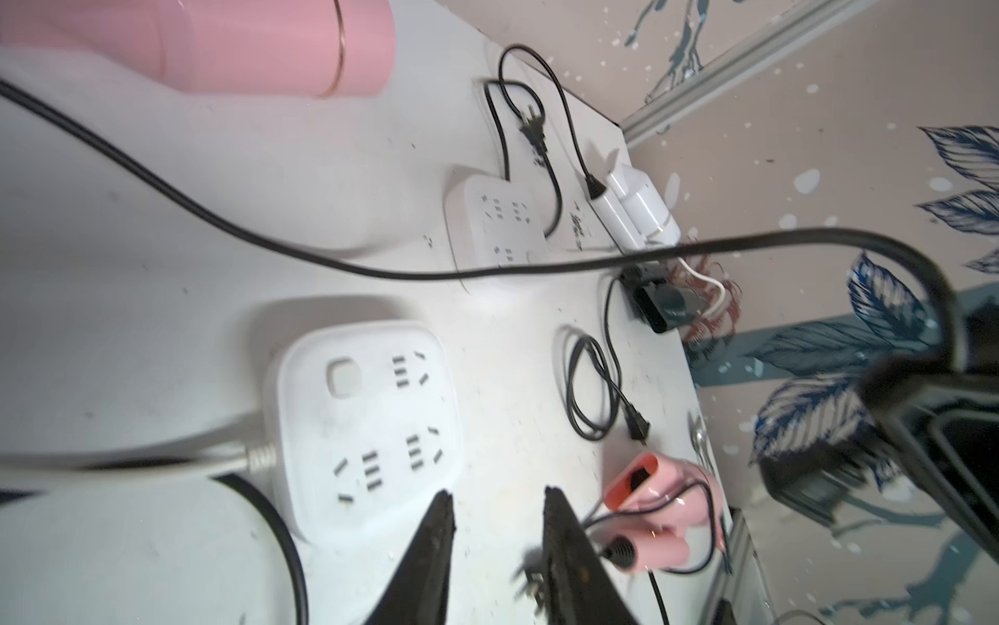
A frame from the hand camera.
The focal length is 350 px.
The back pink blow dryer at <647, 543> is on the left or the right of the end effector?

right

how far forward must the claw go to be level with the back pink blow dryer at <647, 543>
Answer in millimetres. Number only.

143

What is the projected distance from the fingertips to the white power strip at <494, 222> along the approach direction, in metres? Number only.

0.226

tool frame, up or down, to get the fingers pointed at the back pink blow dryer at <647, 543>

down

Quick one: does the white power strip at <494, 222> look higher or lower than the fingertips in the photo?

higher

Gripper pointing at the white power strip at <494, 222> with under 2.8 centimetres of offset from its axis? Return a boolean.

true

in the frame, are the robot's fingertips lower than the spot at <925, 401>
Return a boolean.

true

